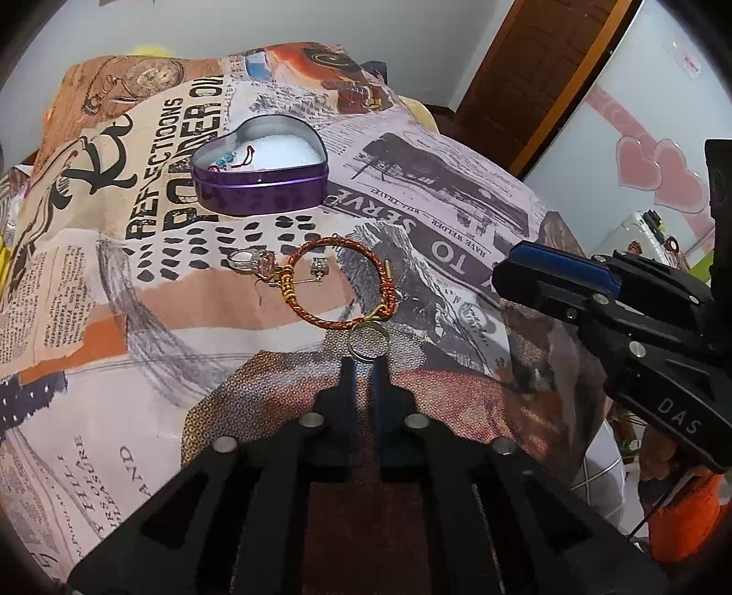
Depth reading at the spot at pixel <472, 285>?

about 0.173 metres

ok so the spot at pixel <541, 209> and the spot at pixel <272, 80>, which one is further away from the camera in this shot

the spot at pixel <272, 80>

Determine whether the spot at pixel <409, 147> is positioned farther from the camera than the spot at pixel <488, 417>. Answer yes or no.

yes

